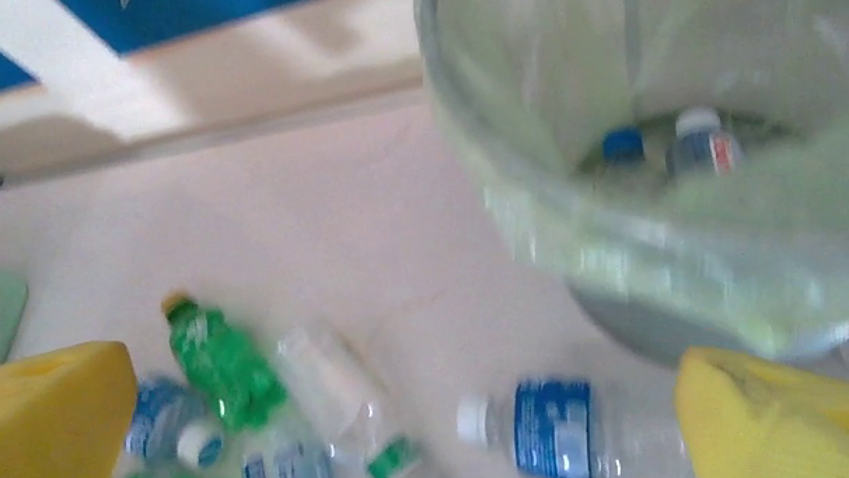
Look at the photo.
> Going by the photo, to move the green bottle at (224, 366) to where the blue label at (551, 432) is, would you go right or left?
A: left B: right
B
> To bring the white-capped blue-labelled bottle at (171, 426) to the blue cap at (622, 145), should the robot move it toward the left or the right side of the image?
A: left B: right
B
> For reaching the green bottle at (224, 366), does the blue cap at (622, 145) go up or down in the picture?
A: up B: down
B
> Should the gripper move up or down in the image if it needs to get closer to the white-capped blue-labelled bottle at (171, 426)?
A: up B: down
B
